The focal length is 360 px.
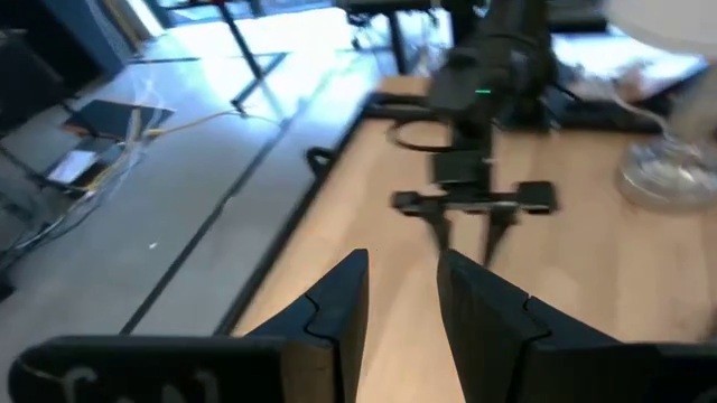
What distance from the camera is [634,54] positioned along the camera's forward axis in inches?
31.19

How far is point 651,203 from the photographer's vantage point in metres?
0.54

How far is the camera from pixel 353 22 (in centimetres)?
113.1

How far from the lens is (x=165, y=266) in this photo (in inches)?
74.52

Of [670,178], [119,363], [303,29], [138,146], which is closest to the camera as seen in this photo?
[119,363]

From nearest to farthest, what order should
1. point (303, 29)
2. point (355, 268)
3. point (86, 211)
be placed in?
point (355, 268), point (86, 211), point (303, 29)

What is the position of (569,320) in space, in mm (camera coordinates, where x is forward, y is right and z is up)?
(66, 38, -21)

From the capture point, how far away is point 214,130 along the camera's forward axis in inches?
107.55

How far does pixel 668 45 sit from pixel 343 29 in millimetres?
3425

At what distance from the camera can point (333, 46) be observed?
10.459 feet

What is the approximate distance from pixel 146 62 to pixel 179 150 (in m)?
2.17

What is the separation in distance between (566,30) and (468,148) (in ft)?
2.52

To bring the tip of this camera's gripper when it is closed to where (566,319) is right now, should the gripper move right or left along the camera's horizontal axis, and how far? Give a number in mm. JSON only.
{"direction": "right", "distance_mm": 28}

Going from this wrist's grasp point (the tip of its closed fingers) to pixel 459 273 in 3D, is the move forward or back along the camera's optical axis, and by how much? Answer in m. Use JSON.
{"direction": "back", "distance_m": 0.021}

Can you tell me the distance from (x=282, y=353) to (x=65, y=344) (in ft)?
0.07

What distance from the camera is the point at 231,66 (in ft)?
11.20

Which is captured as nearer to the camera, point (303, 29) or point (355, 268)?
point (355, 268)

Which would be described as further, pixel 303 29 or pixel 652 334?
pixel 303 29

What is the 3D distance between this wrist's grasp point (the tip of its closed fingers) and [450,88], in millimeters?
327

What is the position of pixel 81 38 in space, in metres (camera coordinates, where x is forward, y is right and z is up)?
(3.558, -2.783, 1.651)

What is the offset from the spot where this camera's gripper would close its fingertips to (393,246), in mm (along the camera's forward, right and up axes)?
(523, 46, -54)

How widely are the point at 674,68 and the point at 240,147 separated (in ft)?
7.58

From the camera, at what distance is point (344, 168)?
80.2 cm

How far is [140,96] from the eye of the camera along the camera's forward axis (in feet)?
11.31

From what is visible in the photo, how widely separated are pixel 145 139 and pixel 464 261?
10.993ft

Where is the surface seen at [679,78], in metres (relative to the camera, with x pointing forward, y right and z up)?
(0.653, 0.579, 0.229)
